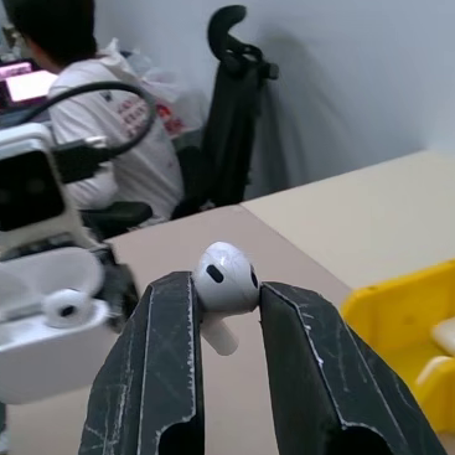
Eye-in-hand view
Input: To grasp the earbud at pixel (x=66, y=308), what opening width is needed? (in meters)
Output: 0.017 m
Input: Depth of the earbud at pixel (x=66, y=308) from the viewer? (in meters)
Output: 0.168 m
